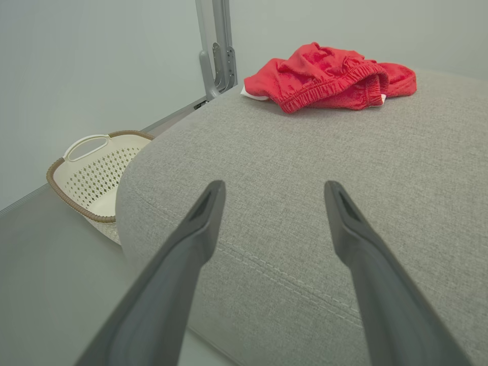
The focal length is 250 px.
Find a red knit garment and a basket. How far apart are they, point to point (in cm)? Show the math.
Red knit garment: pixel (327, 78), depth ≈ 26.2 cm
Basket: pixel (83, 178), depth ≈ 55.6 cm
Offset across the image ≈ 49.4 cm
Depth offset = 55.6 − 26.2 = 29.4 cm
Distance = √(offset across the image² + depth offset²) = √(49.4² + 29.4²) = 57.5 cm
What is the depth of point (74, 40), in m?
0.510
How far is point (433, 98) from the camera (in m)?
0.311
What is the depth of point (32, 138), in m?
0.511
